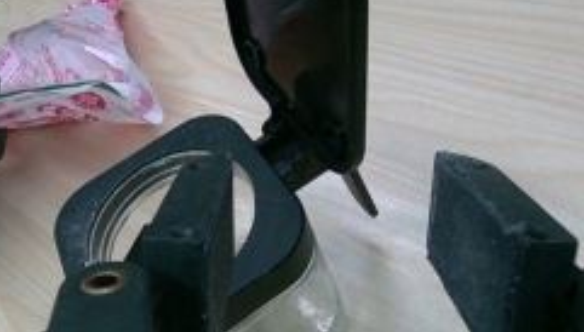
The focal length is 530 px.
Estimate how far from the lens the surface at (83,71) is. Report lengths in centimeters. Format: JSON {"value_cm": 28.4}
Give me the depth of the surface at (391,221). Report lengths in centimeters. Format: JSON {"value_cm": 24.1}
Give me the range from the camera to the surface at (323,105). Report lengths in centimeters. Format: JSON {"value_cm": 14.0}
